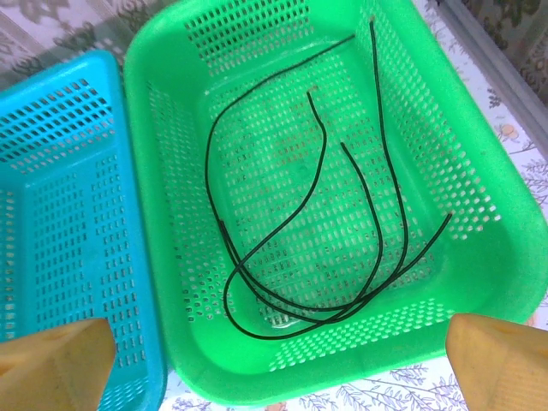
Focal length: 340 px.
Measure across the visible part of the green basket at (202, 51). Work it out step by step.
Physical size ≈ 26.6 cm
Edges: (145, 216), (505, 152)
Apparent size = √((505 - 145)² + (216 - 152)²) = 366 px
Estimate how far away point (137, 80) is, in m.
0.329
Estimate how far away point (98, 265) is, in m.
0.384
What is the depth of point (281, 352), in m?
0.270
